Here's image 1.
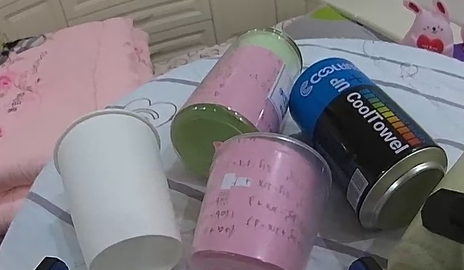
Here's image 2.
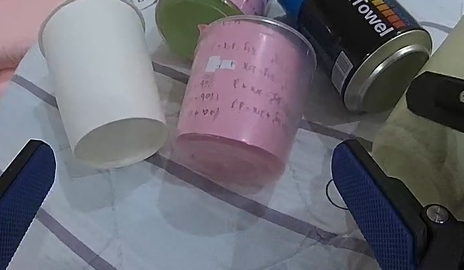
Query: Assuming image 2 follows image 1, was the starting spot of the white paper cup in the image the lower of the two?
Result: yes
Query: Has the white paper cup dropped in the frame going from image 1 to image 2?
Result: no
